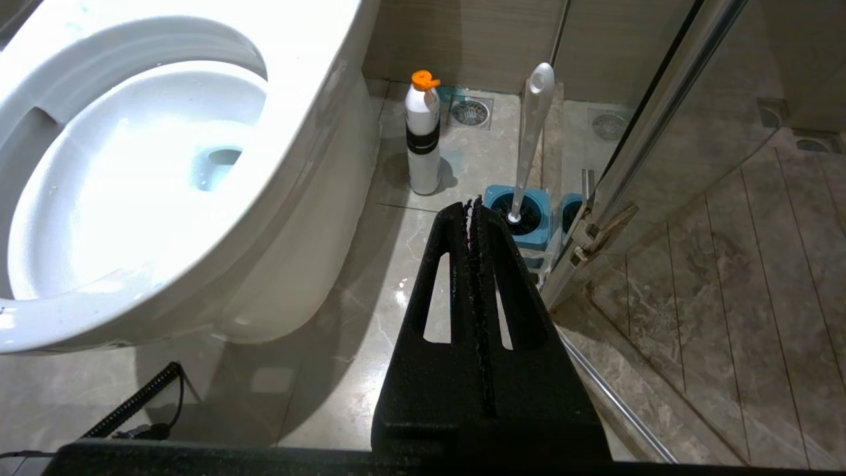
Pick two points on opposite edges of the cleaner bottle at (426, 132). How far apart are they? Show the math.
Actual span ≈ 5.9 cm
Opposite edges: (406, 132), (439, 132)
Span in the image = 439 - 406 = 33 px
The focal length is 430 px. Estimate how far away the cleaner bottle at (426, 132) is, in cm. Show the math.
Distance from the camera = focal length * actual span / span in the image = 430 * 5.9 / 33 = 76.9 cm
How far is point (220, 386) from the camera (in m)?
0.71
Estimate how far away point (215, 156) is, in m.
0.64
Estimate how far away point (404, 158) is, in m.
0.93
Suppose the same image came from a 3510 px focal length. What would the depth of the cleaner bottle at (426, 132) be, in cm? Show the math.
Distance from the camera = focal length * actual span / span in the image = 3510 * 5.9 / 33 = 627.5 cm
